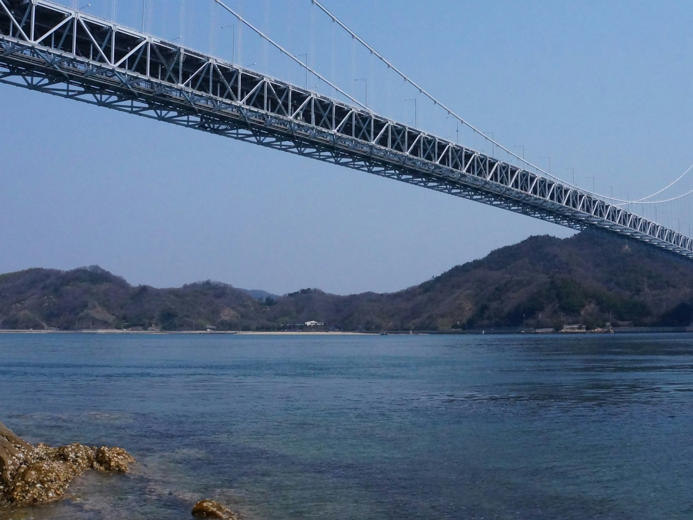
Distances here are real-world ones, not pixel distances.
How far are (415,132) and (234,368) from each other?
13.6 meters

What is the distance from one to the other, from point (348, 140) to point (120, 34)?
11.6 m

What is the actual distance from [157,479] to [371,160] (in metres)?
27.1

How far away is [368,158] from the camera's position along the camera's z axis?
36.2 m

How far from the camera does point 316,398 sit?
2150 cm

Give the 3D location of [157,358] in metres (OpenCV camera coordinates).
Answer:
(-10.88, 5.65, 48.53)

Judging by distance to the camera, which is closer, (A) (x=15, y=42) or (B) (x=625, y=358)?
(A) (x=15, y=42)

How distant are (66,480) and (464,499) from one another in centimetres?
460

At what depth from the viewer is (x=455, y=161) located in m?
42.1

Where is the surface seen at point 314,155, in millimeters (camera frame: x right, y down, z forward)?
(-1291, -4336, 34049)

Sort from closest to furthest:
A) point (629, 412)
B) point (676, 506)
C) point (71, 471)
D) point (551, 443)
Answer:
point (676, 506) → point (71, 471) → point (551, 443) → point (629, 412)

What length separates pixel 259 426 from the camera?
51.8 feet

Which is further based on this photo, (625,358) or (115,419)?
(625,358)

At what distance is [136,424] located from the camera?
53.7ft

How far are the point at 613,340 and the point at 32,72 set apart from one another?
4990cm

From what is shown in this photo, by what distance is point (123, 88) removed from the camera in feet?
82.6

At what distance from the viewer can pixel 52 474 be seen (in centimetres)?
954

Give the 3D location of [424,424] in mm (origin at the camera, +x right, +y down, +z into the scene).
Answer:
(1464, 3072, 15517)

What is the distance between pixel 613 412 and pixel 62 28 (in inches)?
703

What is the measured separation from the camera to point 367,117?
35.8 m

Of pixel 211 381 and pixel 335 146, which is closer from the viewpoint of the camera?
pixel 211 381

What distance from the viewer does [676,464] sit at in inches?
425

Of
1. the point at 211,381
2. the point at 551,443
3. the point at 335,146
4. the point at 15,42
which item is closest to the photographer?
the point at 551,443
